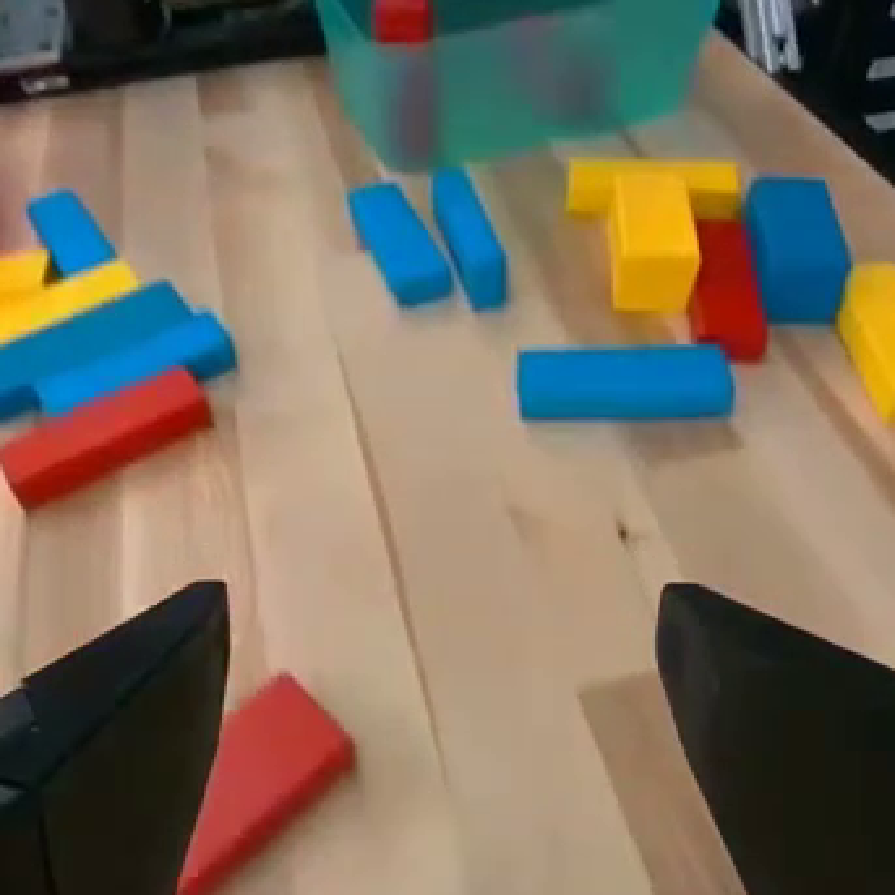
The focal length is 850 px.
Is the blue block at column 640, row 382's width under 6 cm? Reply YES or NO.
YES
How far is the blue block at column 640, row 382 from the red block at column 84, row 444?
My estimate is 20.0 cm.
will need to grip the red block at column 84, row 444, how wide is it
I'd say 2.6 cm.
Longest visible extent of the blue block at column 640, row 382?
Best guess, 7.5 cm.
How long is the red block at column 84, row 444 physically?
It measures roughly 7.5 cm.
